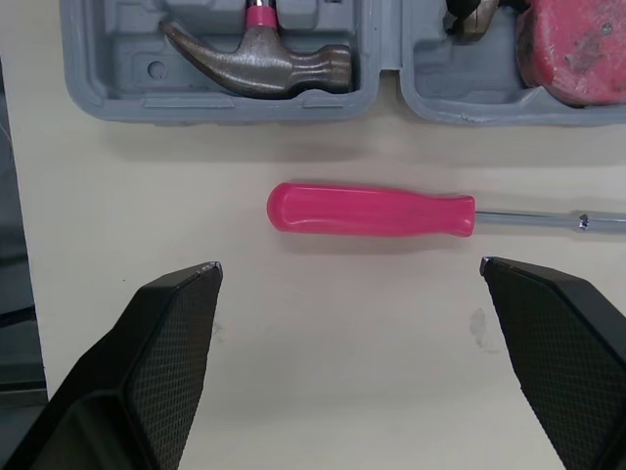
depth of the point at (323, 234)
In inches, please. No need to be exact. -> 6 inches
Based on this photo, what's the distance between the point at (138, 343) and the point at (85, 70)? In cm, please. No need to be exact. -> 13 centimeters
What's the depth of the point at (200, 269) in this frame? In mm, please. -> 93 millimeters
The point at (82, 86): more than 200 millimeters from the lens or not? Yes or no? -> No
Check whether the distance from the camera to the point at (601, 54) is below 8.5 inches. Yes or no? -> Yes
